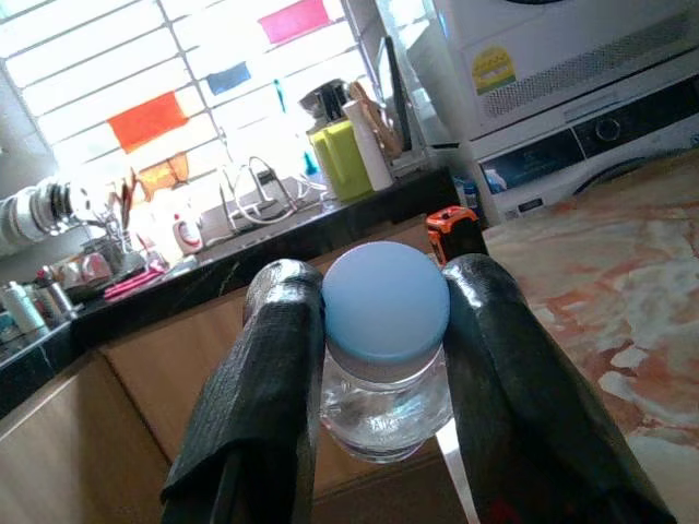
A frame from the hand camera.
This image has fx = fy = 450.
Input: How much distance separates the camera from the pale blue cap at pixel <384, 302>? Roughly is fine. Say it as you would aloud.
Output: nine centimetres
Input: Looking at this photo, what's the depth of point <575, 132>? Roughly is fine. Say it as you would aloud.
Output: eighty-five centimetres
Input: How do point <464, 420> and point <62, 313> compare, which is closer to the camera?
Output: point <464, 420>
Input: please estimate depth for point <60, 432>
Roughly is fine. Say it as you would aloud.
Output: one hundred centimetres
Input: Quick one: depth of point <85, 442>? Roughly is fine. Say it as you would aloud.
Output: one hundred six centimetres
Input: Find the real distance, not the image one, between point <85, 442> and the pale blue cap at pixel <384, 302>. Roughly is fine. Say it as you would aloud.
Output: one hundred twenty-four centimetres
